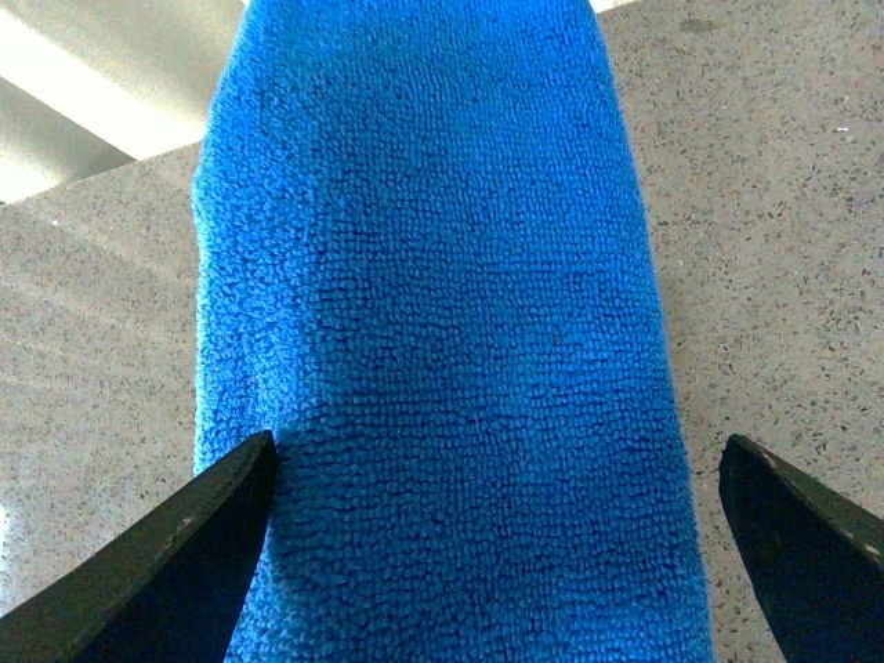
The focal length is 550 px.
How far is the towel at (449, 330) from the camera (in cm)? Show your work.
Physical size ~ 9.5 cm
Opposite edges: (198, 332), (664, 330)
Size in pixels = sqrt((664 - 198)**2 + (332 - 330)**2) = 466 px
Depth = focal length * physical size / size in pixels = 550 * 9.5 / 466 = 11.2 cm
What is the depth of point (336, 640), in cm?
8.7
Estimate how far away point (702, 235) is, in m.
0.244
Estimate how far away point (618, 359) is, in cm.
10.8
